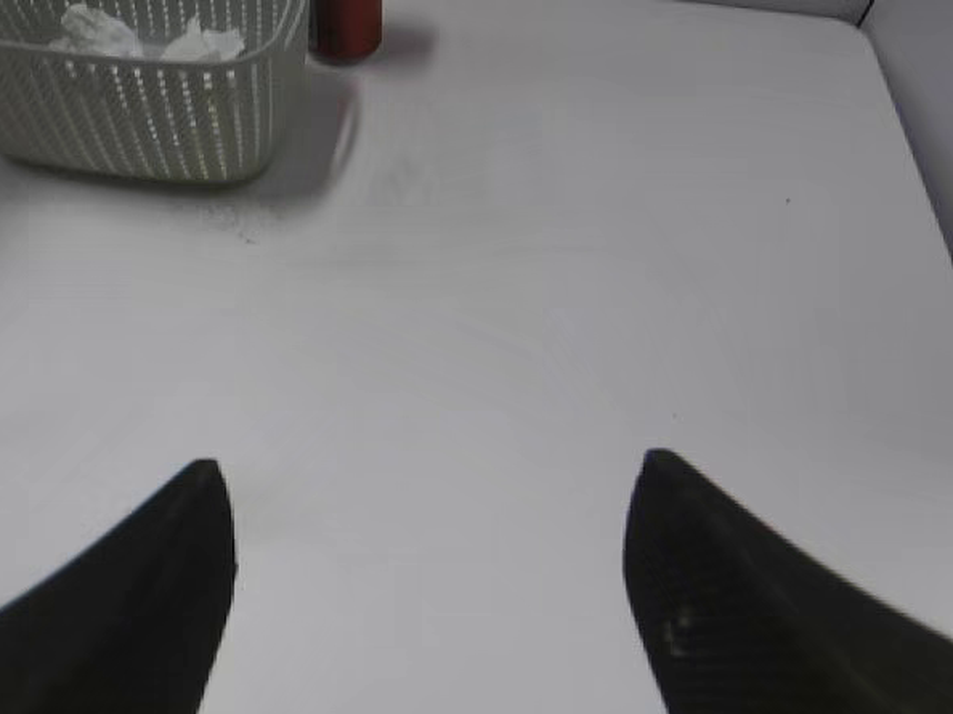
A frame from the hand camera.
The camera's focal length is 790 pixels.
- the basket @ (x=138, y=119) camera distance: 15.7 inches.
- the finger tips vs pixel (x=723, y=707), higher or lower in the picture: Higher.
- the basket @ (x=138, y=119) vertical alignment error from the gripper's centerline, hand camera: Up 0.6 inches.
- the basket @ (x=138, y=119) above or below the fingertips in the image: Above.
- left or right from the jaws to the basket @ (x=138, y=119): Left.
